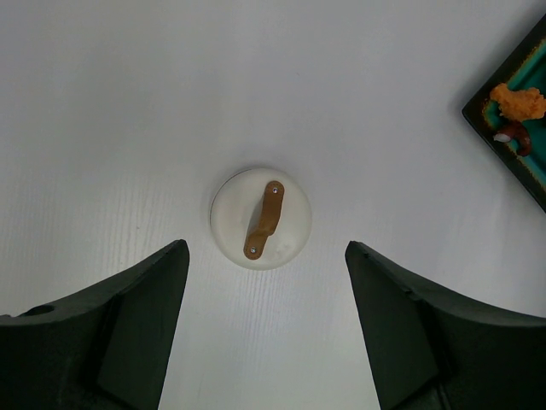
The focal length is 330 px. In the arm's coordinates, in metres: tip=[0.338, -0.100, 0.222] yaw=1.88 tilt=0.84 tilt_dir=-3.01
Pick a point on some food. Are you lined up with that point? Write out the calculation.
Food: pixel (520, 106)
Spot straight below the gripper: (234, 218)
Error right in the picture: about 0.317 m
Error up in the picture: about 0.127 m
Picture right, in the arm's axes = (cos(yaw), sin(yaw)) = (cos(1.88), sin(1.88)) = (-0.304, 0.953)
Picture up, in the arm's axes = (-sin(yaw), cos(yaw)) = (-0.953, -0.304)
Move = error right * picture right + error up * picture up = 0.317 * (-0.304, 0.953) + 0.127 * (-0.953, -0.304) = (-0.217, 0.263) m
Goal = tip + move = (0.338, -0.100) + (-0.217, 0.263) = (0.121, 0.163) m
Distance to move = sqrt((-0.217)^2 + 0.263^2) = 0.341 m
Lined up (within 0.02 m)? 0.341 >= 0.02, so no
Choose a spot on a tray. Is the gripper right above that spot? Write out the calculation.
Tray: pixel (522, 72)
Spot straight below the gripper: (234, 218)
Error right in the picture: about 0.343 m
Error up in the picture: about 0.175 m
Picture right, in the arm's axes = (cos(yaw), sin(yaw)) = (cos(1.88), sin(1.88)) = (-0.304, 0.953)
Picture up, in the arm's axes = (-sin(yaw), cos(yaw)) = (-0.953, -0.304)
Move = error right * picture right + error up * picture up = 0.343 * (-0.304, 0.953) + 0.175 * (-0.953, -0.304) = (-0.271, 0.274) m
Goal = tip + move = (0.338, -0.100) + (-0.271, 0.274) = (0.067, 0.174) m
Distance to move = sqrt((-0.271)^2 + 0.274^2) = 0.385 m
Lined up (within 0.02 m)? 0.385 >= 0.02, so no
